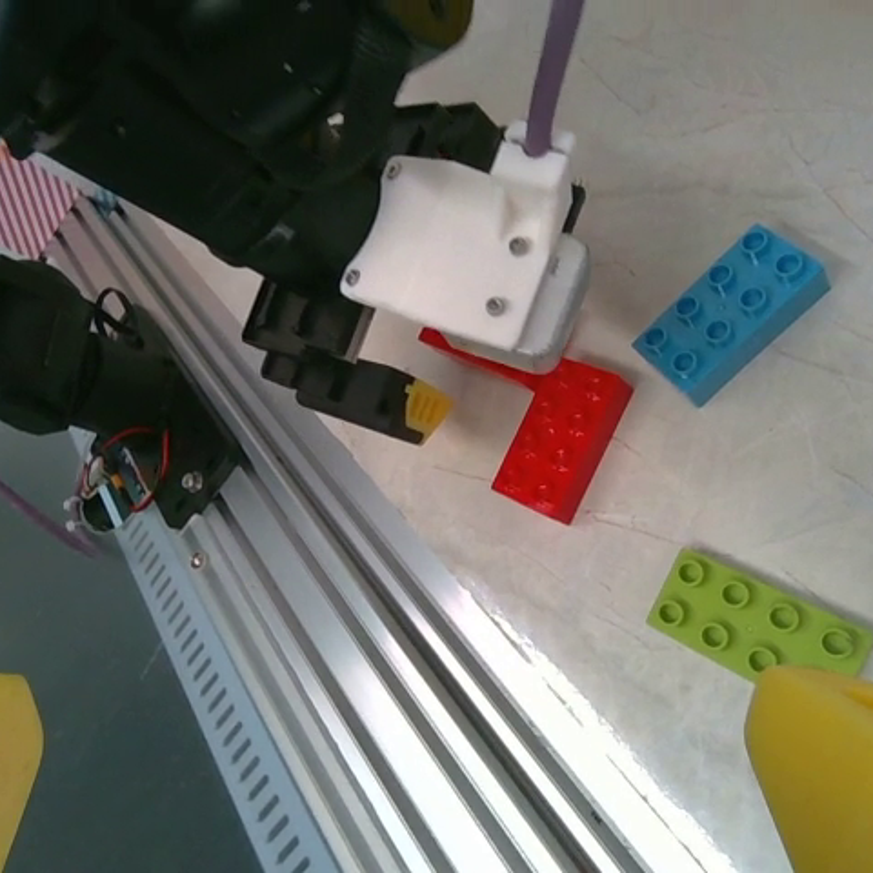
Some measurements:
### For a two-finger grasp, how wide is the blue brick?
To grasp the blue brick, the gripper must open about 3.5 centimetres.

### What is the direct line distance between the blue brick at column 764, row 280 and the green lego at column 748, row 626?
The vector from the blue brick at column 764, row 280 to the green lego at column 748, row 626 has a length of 12.4 centimetres.

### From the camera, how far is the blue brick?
The depth of the blue brick is 25.9 centimetres.

